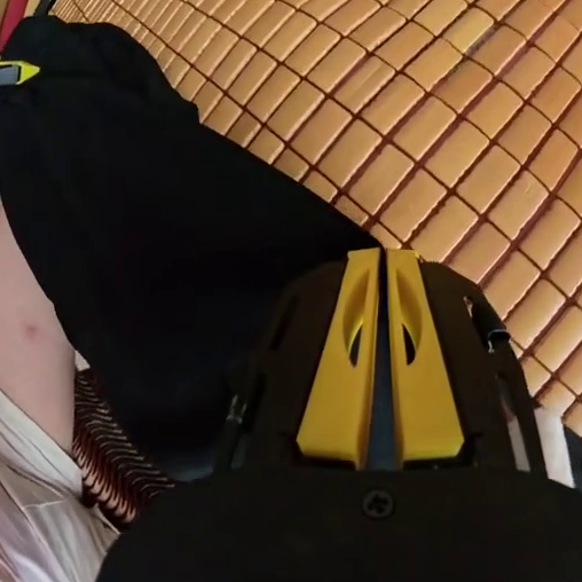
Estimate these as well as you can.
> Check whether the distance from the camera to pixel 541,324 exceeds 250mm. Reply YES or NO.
NO
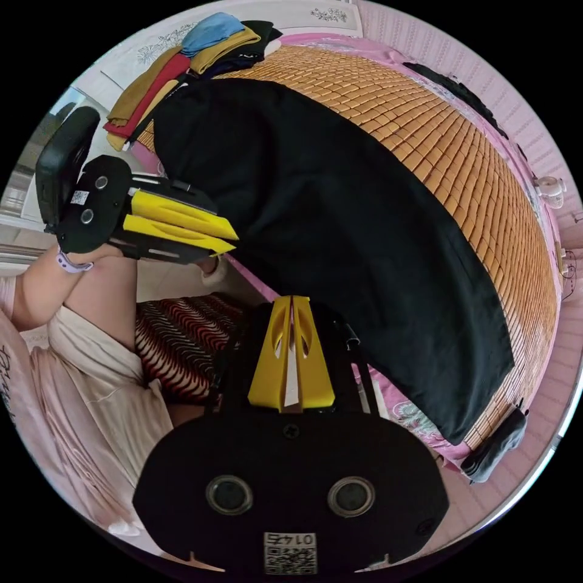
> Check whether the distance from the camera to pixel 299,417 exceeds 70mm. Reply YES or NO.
NO
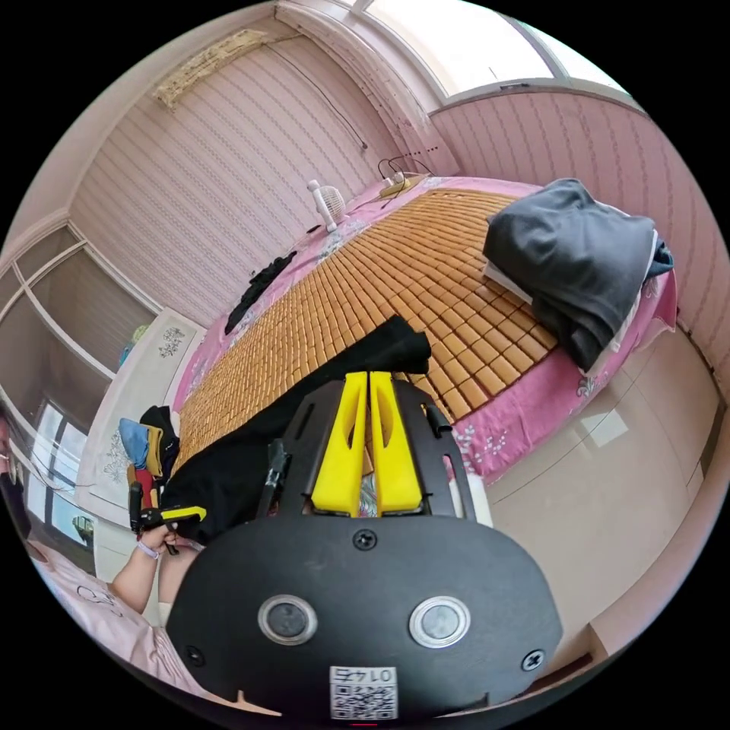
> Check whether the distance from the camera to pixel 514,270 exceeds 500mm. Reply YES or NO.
NO
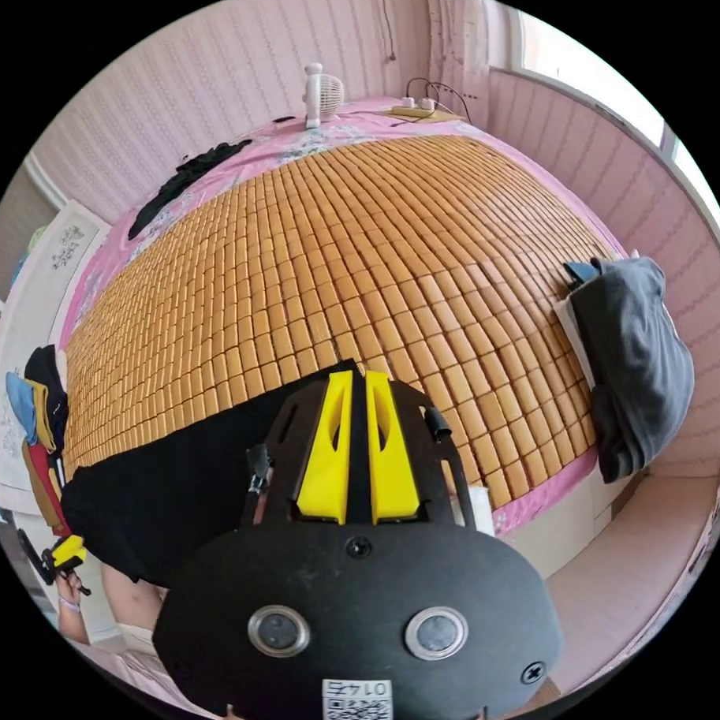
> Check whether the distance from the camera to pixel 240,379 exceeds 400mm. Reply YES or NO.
NO
